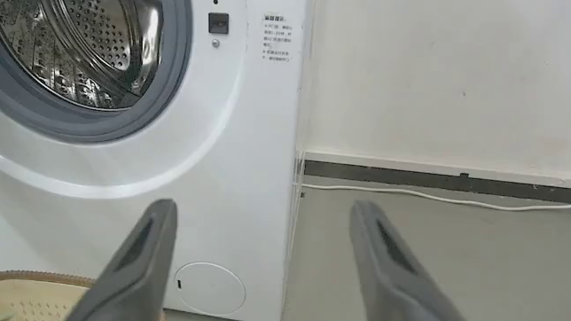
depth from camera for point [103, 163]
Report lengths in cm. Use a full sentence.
The distance from the camera to point [103, 163] is 58.1 cm.
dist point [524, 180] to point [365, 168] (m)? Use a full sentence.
The distance of point [524, 180] from point [365, 168] is about 0.374 m.
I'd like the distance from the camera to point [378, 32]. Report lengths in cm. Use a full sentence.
The estimated depth of point [378, 32] from the camera is 97.1 cm.
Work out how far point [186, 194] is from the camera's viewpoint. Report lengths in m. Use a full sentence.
The range from the camera to point [186, 194] is 0.566 m.
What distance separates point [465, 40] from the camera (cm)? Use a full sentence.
The distance between the lens and point [465, 40] is 96.0 cm.
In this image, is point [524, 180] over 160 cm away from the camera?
No.
